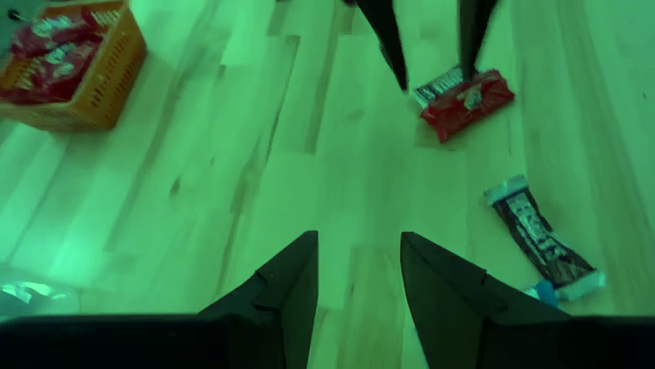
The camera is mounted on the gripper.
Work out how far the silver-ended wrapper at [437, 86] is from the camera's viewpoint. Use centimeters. 30.8
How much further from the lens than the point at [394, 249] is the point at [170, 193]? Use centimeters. 5.4
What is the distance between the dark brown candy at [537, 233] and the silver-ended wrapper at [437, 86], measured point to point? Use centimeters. 15.4
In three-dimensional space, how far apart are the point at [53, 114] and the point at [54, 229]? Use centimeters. 11.1
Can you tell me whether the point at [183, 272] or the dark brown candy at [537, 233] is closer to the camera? dark brown candy at [537, 233]
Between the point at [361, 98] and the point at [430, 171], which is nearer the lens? point at [430, 171]
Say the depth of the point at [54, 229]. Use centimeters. 31.1
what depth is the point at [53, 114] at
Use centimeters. 32.0
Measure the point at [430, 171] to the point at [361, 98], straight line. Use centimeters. 10.1
